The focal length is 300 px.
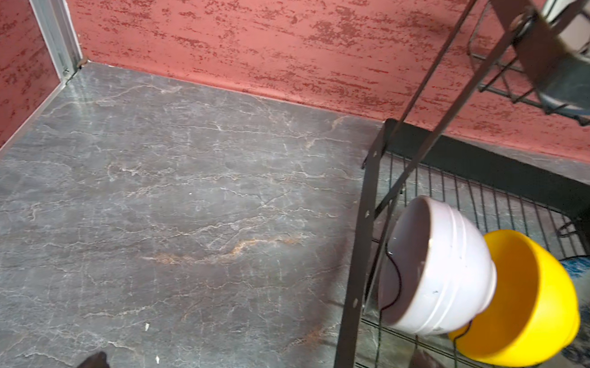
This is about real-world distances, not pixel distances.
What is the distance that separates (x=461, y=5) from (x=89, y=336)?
563mm

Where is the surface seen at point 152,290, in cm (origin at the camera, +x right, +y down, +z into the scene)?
(-14.0, 9.7, 27.7)

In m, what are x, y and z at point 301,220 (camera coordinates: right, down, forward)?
(0.005, 0.042, 0.371)

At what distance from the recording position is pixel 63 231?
0.290 meters

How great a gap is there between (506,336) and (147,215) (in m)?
0.343

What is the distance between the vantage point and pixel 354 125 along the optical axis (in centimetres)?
51.5

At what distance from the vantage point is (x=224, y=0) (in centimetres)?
43.7

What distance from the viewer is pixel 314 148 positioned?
46.0 centimetres

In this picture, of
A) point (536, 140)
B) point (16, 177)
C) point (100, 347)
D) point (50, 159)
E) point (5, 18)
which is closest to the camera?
point (100, 347)

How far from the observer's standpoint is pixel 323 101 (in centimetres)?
54.9

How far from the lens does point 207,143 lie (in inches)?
16.41

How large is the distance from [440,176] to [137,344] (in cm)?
41.6

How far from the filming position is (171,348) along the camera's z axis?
0.251 meters

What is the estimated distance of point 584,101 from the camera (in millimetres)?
150

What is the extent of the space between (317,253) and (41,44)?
519 mm

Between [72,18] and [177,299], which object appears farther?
[72,18]

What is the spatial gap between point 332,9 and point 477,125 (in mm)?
325

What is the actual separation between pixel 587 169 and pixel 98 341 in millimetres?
751

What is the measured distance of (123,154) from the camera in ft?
1.215

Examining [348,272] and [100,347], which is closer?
[100,347]

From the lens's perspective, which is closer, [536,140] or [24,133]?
[24,133]

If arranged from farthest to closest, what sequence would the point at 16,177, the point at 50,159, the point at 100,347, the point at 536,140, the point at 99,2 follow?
1. the point at 536,140
2. the point at 99,2
3. the point at 50,159
4. the point at 16,177
5. the point at 100,347

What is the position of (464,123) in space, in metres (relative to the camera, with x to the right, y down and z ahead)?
(0.291, -0.097, 0.577)
